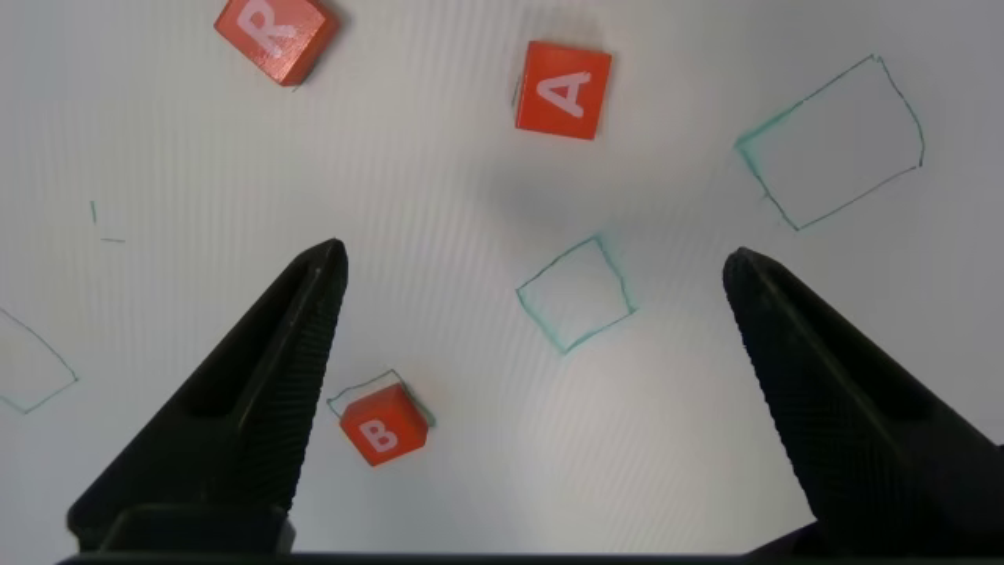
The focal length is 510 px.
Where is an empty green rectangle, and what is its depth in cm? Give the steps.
Pixel: (578, 294)
Endpoints: (535, 320), (619, 270)
Size in pixels = √((619 - 535)² + (320 - 270)²) = 98 px
Physical size ≈ 4.3 cm
Distance from the camera = focal length · physical size / size in pixels = 510 · 4.3 / 98 = 22.4 cm
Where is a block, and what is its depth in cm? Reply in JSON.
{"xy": [565, 90], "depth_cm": 17.7}
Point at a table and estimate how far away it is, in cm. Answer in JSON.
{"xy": [471, 187], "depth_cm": 20.7}
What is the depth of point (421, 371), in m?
0.241
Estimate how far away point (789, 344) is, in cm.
9.4
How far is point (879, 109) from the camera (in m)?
0.191
